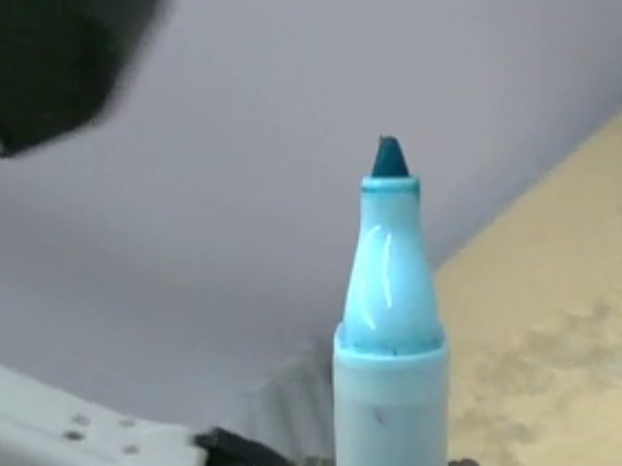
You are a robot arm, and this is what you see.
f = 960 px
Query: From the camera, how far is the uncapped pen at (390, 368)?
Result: 110 millimeters
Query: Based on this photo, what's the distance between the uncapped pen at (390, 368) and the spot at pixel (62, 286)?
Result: 688 millimeters
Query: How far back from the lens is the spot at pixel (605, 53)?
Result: 759 millimeters
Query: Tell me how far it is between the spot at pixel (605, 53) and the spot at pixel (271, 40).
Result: 269 millimeters
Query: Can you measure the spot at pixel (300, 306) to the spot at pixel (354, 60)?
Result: 211 millimeters
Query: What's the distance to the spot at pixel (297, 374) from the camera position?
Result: 814 millimeters
